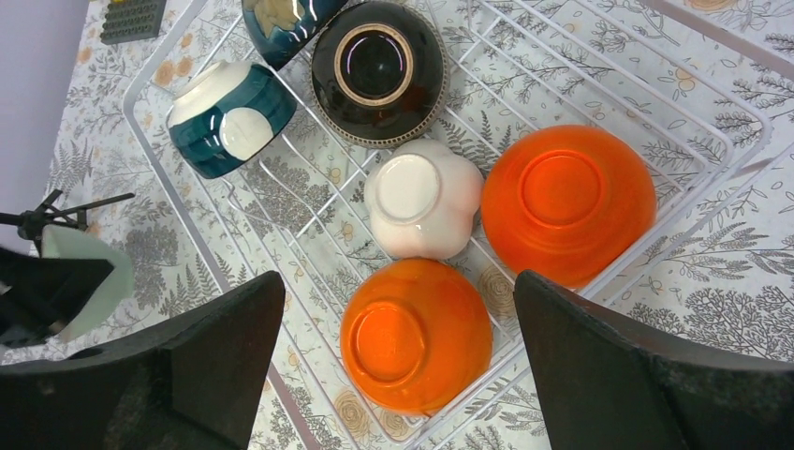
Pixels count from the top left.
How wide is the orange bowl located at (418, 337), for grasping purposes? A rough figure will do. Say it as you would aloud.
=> ten centimetres
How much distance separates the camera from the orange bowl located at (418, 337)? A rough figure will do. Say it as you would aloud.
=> twenty-five centimetres
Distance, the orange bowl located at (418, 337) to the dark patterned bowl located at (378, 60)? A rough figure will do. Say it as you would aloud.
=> eighteen centimetres
